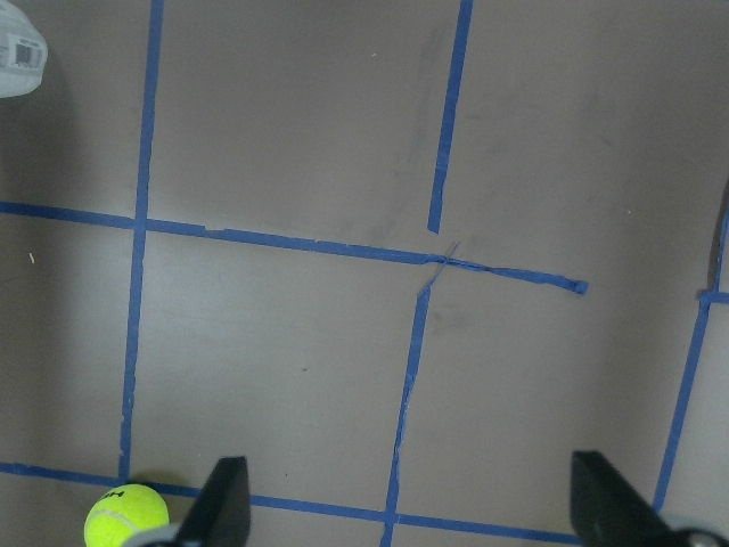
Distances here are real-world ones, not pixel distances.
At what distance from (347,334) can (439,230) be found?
0.385 ft

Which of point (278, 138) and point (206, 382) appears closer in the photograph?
point (278, 138)

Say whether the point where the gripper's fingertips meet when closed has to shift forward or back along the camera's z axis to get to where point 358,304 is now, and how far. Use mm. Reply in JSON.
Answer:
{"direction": "forward", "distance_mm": 290}

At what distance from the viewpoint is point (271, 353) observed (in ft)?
1.503

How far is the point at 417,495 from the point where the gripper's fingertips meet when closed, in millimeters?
346

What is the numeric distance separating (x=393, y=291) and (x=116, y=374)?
253mm

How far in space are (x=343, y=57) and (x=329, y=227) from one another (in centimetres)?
13.6

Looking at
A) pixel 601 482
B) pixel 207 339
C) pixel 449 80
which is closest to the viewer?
pixel 601 482

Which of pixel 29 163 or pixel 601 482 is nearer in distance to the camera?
pixel 601 482

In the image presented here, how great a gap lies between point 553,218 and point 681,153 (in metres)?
0.115

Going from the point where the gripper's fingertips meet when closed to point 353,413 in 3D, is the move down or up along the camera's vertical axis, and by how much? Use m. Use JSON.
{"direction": "down", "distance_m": 0.063}

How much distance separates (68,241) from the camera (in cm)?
44.6

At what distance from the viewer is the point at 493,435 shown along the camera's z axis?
1.528 ft

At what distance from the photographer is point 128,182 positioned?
438mm

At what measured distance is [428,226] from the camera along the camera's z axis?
0.440 meters

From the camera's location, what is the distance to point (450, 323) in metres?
0.452

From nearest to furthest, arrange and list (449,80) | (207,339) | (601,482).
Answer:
(601,482), (449,80), (207,339)

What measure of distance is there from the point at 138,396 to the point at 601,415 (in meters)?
0.407

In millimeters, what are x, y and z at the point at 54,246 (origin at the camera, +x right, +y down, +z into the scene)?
(-264, -24, 447)

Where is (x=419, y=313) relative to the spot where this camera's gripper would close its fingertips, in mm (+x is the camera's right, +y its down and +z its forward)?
(34, -25, 291)

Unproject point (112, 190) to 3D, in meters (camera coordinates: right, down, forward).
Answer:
(-0.211, -0.070, 0.440)

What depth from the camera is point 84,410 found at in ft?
1.537

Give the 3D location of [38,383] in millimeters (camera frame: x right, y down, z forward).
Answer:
(-290, 95, 465)

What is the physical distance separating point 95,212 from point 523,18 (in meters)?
0.382

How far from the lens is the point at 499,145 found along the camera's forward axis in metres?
0.429

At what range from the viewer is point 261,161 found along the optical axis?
43.4cm
